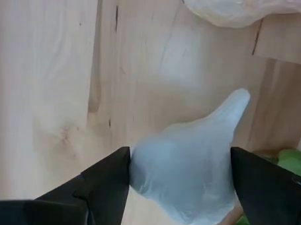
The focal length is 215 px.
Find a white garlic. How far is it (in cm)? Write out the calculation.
Pixel: (188, 168)
Opposite edges: (136, 145), (230, 159)
Apparent size = sqrt((230 - 136)^2 + (159 - 145)^2) = 95 px
Real size ≈ 4.6 cm
Distance = focal length * real size / apparent size = 215 * 4.6 / 95 = 10.4 cm
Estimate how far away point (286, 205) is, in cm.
6.6
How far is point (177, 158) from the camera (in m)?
0.10
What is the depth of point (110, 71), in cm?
13.1
